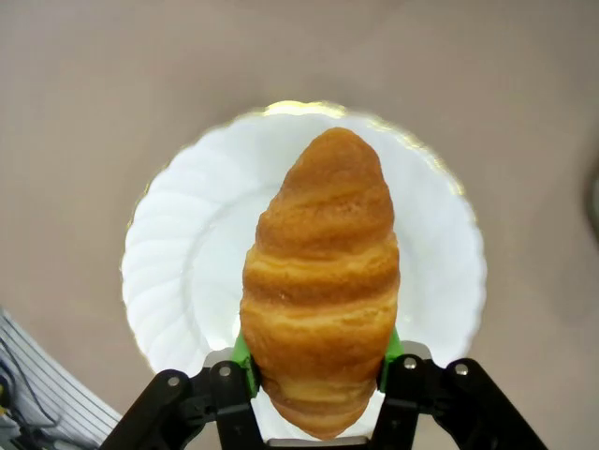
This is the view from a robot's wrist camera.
Question: Estimate the distance from the camera to the surface at x=168, y=273. I need it in inches. Just the number.
Answer: 7.5

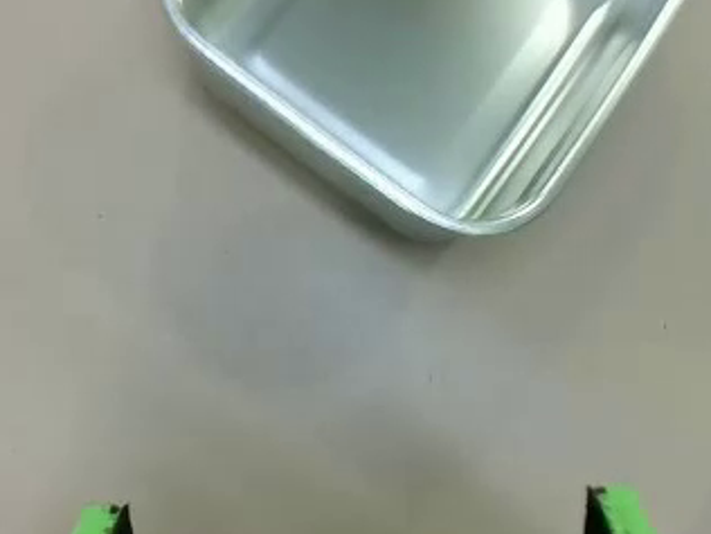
Question: Estimate the distance from the camera to the table at pixel x=271, y=343. I need it in inches. Just the number.
Answer: 9.9

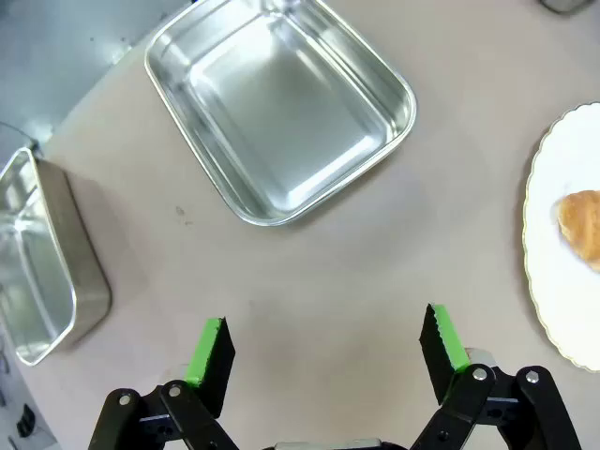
Question: Estimate the distance from the camera to the surface at x=481, y=429. I need it in inches. Just the number.
Answer: 8.0

